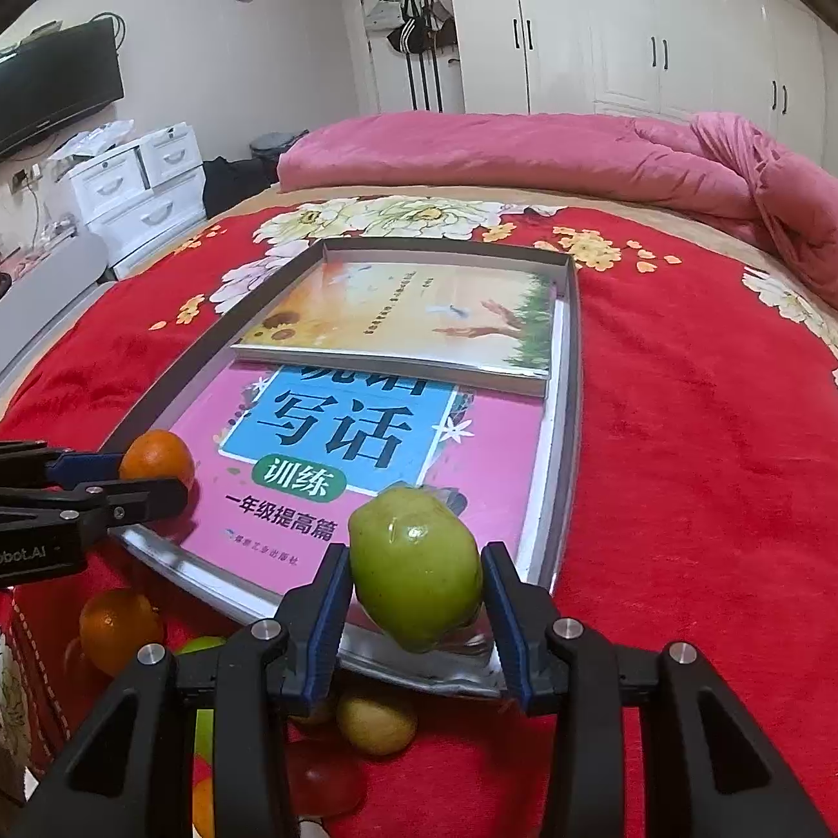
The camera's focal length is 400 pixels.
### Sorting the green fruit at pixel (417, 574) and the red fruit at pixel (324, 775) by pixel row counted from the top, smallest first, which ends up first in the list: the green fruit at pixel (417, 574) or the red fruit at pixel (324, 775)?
the green fruit

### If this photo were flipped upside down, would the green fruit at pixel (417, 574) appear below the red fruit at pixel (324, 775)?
yes

